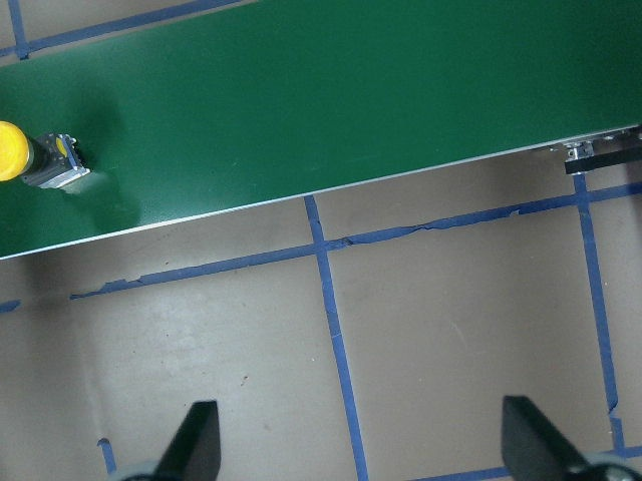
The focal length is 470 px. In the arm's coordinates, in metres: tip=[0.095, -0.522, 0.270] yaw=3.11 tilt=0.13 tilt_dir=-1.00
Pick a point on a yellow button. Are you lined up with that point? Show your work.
Yellow button: pixel (14, 144)
Spot straight below the gripper: (359, 300)
Gap right in the picture ≈ -0.225 m
Gap up in the picture ≈ 0.127 m
Picture right, in the arm's axes = (cos(yaw), sin(yaw)) = (cos(3.11), sin(3.11)) = (-1.000, 0.032)
Picture up, in the arm's axes = (-sin(yaw), cos(yaw)) = (-0.032, -1.000)
Move = gap right · picture right + gap up · picture up = -0.225 · (-1.000, 0.032) + 0.127 · (-0.032, -1.000) = (0.221, -0.134) m
Goal = tip + move = (0.095, -0.522) + (0.221, -0.134) = (0.316, -0.656) m
Length of the move = √(0.221² + (-0.134)²) = 0.258 m
Lined up (within 0.02 m)? 0.258 ≥ 0.02, so no
